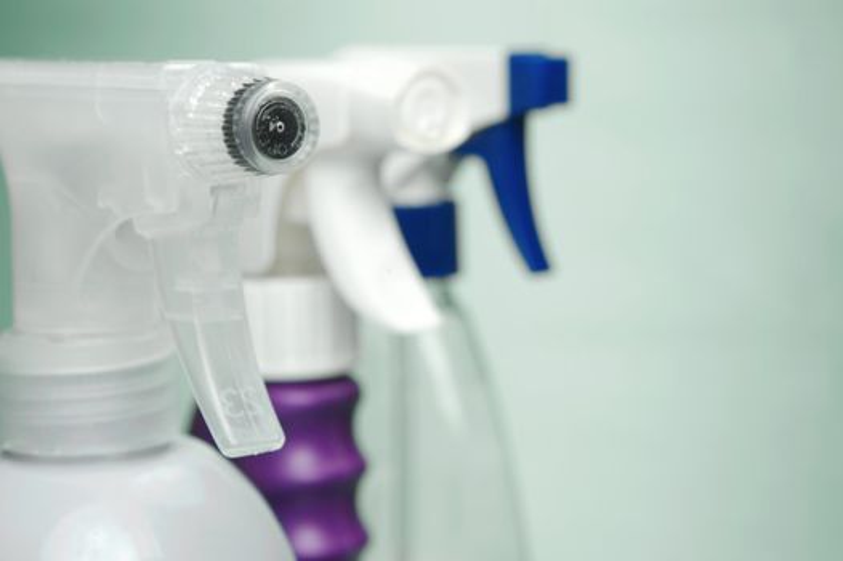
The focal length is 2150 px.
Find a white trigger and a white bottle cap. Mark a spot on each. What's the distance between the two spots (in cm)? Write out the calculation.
White trigger: pixel (366, 247), depth: about 58.0 cm
White bottle cap: pixel (300, 327), depth: about 58.4 cm
Difference in the image plane: about 2.8 cm
Depth difference = 58.4 - 58.0 = 0.4 cm
Distance = sqrt(difference in the image plane^2 + depth difference^2) = sqrt(2.8^2 + 0.4^2) = 2.8 cm
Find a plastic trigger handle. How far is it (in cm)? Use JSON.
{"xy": [217, 327], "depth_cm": 49.0}
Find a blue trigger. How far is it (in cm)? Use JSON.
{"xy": [512, 148], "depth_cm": 60.8}
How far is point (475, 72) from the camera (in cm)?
59.6
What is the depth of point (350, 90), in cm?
57.6
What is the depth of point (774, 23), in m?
0.741
